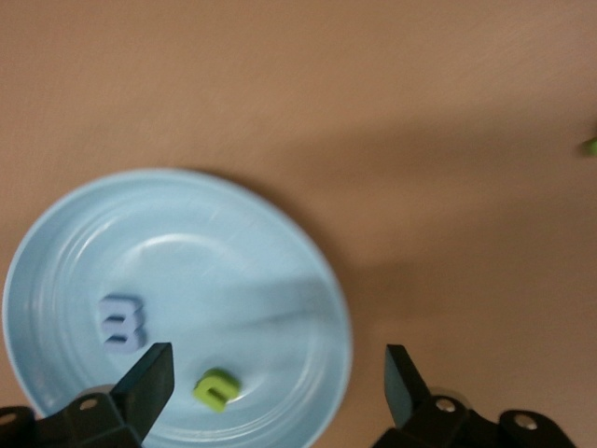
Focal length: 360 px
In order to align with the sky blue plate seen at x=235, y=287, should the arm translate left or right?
Going by the photo, left.
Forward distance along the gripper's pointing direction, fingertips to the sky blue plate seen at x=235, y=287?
5.4 centimetres.
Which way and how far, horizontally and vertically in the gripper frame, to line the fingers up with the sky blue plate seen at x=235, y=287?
It's 2.9 centimetres left and 2.2 centimetres up.
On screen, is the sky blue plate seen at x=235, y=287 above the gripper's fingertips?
Yes.
